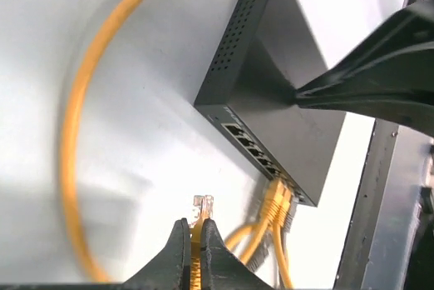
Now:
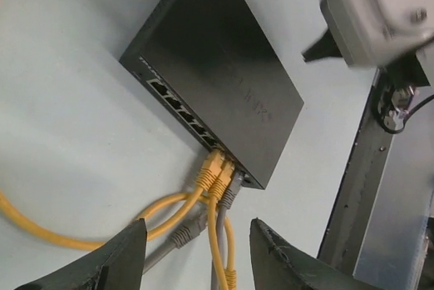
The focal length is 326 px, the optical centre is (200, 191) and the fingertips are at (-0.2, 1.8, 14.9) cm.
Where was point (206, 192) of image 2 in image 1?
[270, 221]
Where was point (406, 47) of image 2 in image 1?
out of view
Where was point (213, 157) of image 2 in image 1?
[275, 186]
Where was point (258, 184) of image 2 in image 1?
[310, 202]
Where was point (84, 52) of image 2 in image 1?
[163, 103]
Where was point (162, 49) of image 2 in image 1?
[242, 93]
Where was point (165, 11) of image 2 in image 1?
[243, 54]
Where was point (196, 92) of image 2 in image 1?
[268, 129]
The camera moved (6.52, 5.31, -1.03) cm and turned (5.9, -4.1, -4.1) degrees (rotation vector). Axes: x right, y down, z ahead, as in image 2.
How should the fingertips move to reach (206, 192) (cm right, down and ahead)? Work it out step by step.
In image 1: (270, 221)
Lens distortion: small
With the camera's turn undone = (270, 221) rotated by (-5.9, 4.1, 4.1) degrees = (293, 262)
Disparity in x = 293 - 206 = 87 px
Pixels from centre = 293 - 200 = 93 px
Depth = (focal length * move right - pixels from centre * move ahead) / disparity = (326 * 6.52 - 93 * (-1.03)) / 87 = (2125.52 - (-95.79)) / 87 = 2221.31 / 87 = 25.5 cm
Right of the camera = (x - centre x) * depth / focal length = (206 - 200) * 25.5 / 326 = 0.5 cm
Down from the camera = (y - centre y) * depth / focal length = (192 - 191) * 25.5 / 326 = 0.1 cm
Offset = (right, down, depth) - fingertips = (0.5, 0.1, 25.5) - (-0.2, 1.8, 14.9) = (0.7, -1.7, 10.6) cm
Between the fingers? no
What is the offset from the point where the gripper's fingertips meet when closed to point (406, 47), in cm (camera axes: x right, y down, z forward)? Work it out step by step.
In image 1: out of view, so can't triangulate
Estimated depth: about 13.2 cm
Right of the camera = (x - centre x) * depth / focal length = (406 - 200) * 13.2 / 326 = 8.3 cm
Down from the camera = (y - centre y) * depth / focal length = (47 - 191) * 13.2 / 326 = -5.8 cm
Offset = (right, down, depth) - fingertips = (8.3, -5.8, 13.2) - (-0.2, 1.8, 14.9) = (8.5, -7.6, -1.7) cm
Between the fingers? no
